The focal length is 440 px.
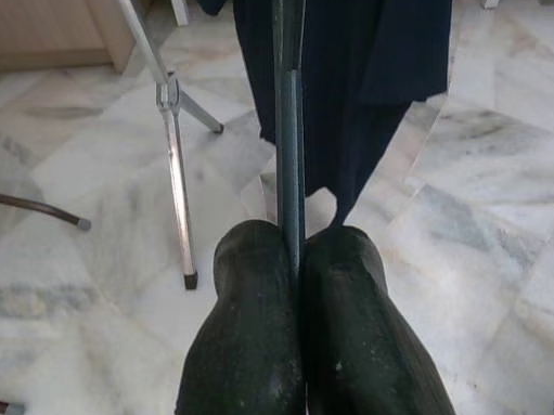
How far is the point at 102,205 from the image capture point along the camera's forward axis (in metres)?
0.963

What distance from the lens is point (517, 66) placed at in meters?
1.195

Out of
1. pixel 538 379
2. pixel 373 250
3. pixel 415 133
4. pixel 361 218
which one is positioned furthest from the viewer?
pixel 415 133

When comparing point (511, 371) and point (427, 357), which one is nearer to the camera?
point (427, 357)

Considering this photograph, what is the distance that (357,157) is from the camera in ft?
1.982

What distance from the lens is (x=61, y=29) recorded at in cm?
117.3

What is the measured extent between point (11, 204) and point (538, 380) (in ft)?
3.273

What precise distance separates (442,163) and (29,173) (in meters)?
0.976

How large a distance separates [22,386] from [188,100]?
60.5 centimetres

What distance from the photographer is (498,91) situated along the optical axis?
113.9 centimetres

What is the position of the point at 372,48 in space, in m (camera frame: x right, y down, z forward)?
(0.094, -0.157, 0.442)

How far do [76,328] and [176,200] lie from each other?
306 millimetres

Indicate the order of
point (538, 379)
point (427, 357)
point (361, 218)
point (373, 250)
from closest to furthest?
1. point (427, 357)
2. point (373, 250)
3. point (538, 379)
4. point (361, 218)

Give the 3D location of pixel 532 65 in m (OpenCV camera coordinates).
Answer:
(0.676, -0.374, 1.193)

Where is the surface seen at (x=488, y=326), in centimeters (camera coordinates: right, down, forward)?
(36.9, 20.9, 76.1)

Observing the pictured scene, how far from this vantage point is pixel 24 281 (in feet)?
2.810

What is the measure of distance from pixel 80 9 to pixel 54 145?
1.186ft

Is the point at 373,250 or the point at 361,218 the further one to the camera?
the point at 361,218

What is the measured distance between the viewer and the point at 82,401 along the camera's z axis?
0.715 m

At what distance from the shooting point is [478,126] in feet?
3.497

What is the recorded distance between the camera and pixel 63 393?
724 mm

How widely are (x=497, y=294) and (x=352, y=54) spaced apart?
0.552 m

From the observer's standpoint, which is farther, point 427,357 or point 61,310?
point 61,310
